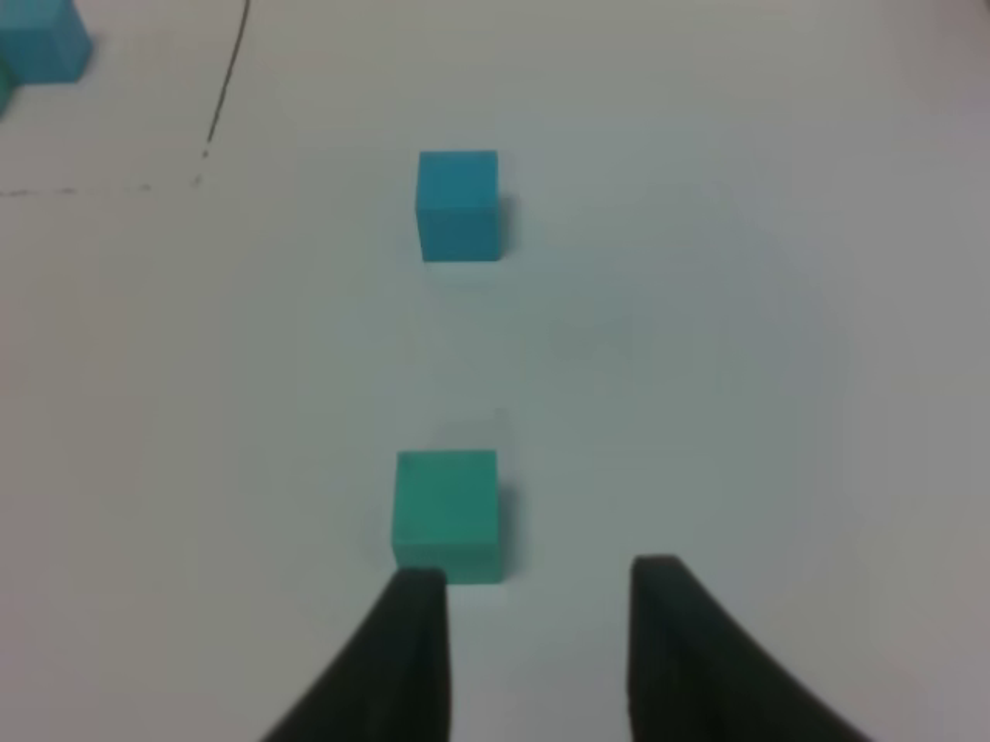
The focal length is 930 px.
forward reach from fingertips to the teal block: 8in
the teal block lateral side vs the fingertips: left
